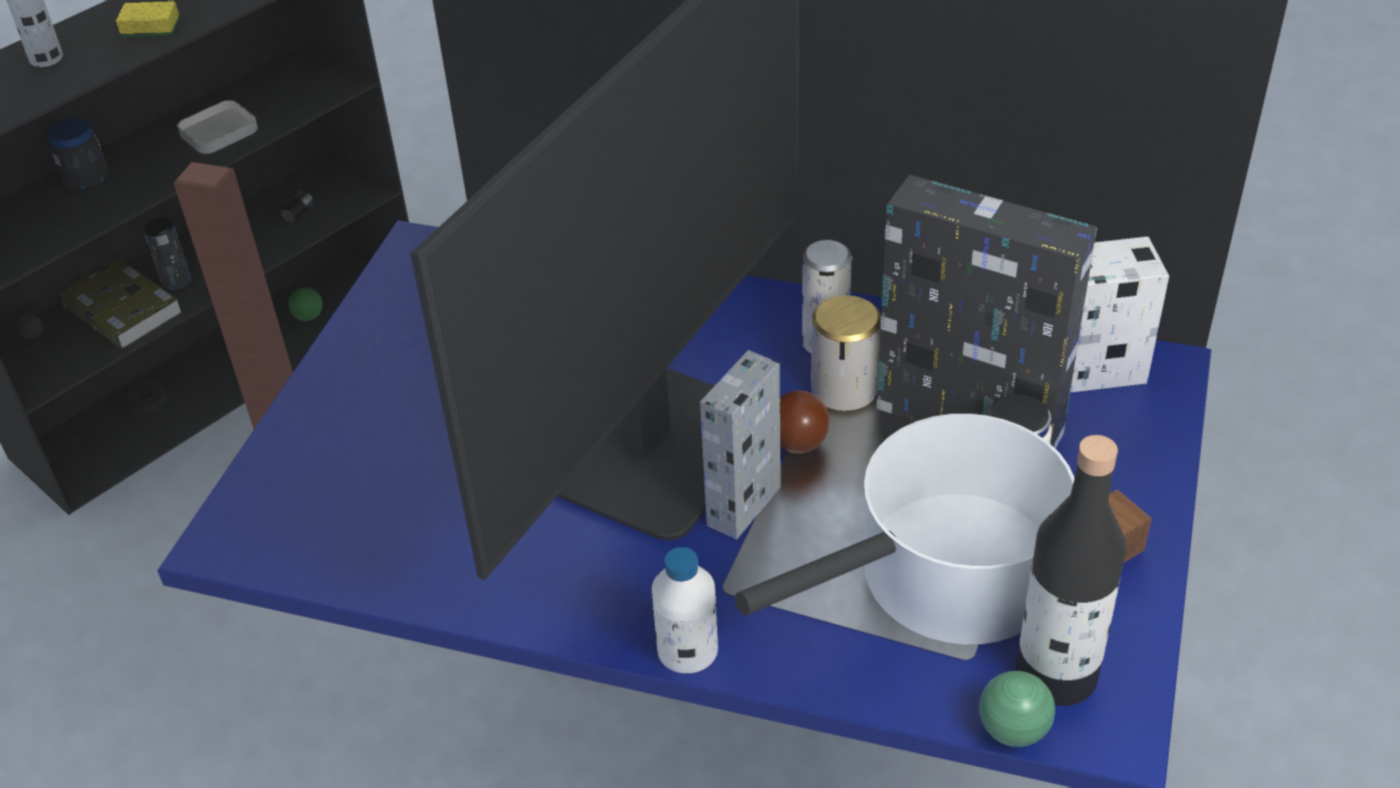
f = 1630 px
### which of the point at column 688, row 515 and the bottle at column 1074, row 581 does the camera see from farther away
the point at column 688, row 515

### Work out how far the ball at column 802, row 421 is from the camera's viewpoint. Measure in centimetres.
170 cm

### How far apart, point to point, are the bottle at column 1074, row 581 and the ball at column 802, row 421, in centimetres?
40 cm

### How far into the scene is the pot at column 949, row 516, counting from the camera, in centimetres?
167 cm

